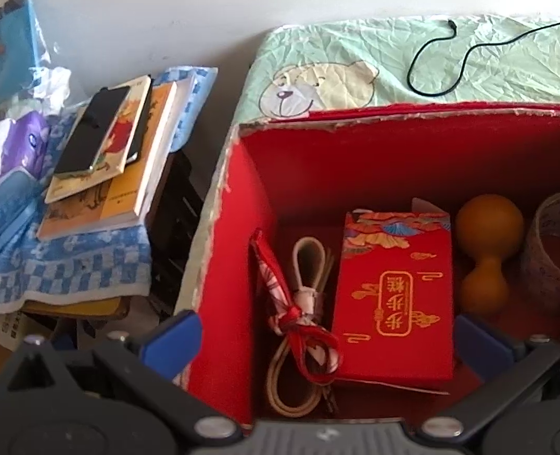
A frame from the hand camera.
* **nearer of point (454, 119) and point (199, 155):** Point (454, 119)
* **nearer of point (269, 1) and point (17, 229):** Point (17, 229)
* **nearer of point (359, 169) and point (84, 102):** Point (359, 169)
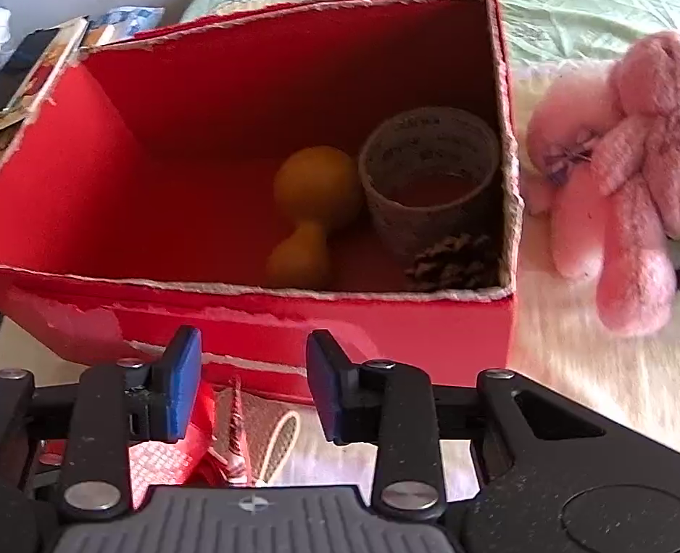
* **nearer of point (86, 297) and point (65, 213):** Point (86, 297)
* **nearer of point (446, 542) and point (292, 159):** Point (446, 542)
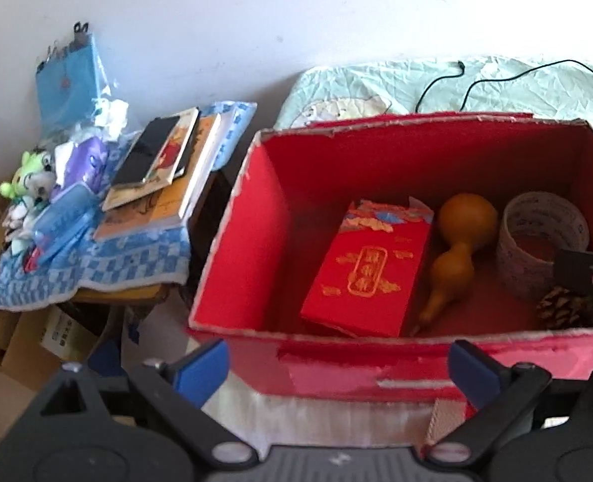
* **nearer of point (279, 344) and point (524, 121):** Point (279, 344)
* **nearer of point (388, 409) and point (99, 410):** Point (99, 410)
